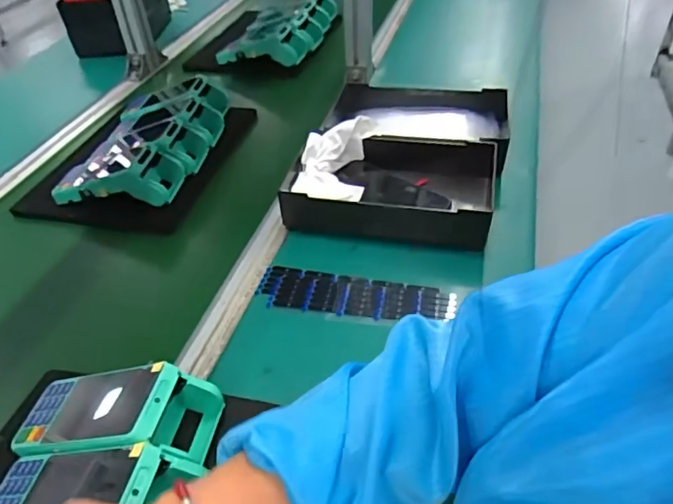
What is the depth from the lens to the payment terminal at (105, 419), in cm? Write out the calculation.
Edges: (33, 406), (221, 415)
True size parallel to the image plane ≈ 15.7 cm
Size in pixels = √((221 - 33)² + (415 - 406)²) = 188 px
Focal length ≈ 530 px
Distance from the camera = focal length · true size / size in pixels = 530 · 15.7 / 188 = 44.3 cm
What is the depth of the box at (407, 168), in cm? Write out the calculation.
Edges: (292, 167), (503, 167)
True size parallel to the image plane ≈ 28.7 cm
Size in pixels = 503 - 292 = 211 px
Distance from the camera = focal length · true size / size in pixels = 530 · 28.7 / 211 = 72.1 cm
